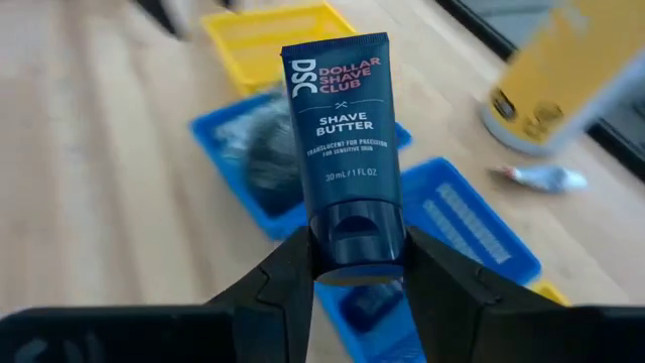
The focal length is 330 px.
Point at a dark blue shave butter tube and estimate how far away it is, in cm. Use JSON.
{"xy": [337, 69], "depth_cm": 9.7}
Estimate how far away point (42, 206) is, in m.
0.25
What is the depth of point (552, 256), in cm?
30.8
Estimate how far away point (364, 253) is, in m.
0.09
